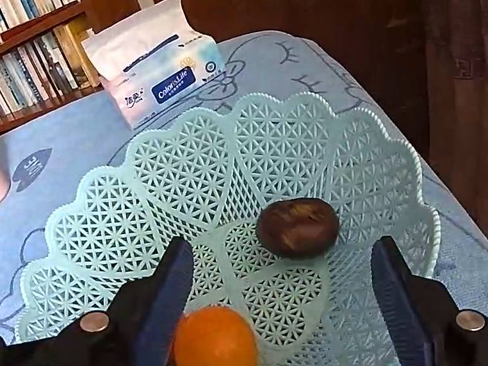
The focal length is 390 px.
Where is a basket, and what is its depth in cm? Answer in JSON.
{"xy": [130, 188], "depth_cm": 25.0}
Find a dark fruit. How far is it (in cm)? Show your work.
Location: (296, 227)
Opposite edges: (256, 228), (339, 228)
Size in pixels = 339 - 256 = 83 px
Actual size ≈ 4.2 cm
Distance = focal length · actual size / size in pixels = 390 · 4.2 / 83 = 19.7 cm
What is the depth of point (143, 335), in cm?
7.4
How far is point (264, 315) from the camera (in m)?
0.188
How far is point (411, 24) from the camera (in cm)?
107.9
